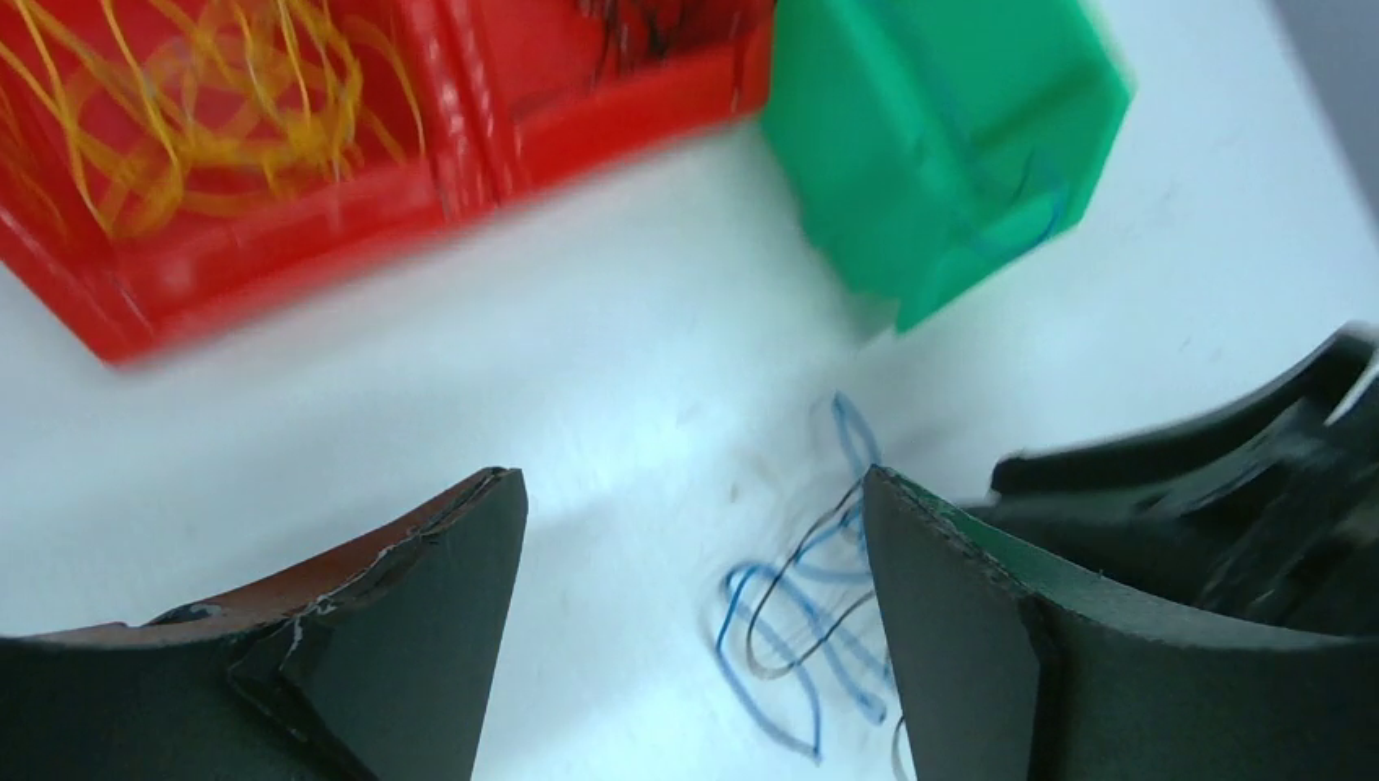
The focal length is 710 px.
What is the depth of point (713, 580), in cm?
28.0
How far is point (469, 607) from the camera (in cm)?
11.5
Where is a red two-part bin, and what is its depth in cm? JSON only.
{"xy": [524, 52], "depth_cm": 28.9}
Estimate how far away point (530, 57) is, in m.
0.289
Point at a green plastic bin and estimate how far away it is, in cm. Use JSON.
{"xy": [950, 101], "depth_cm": 34.5}
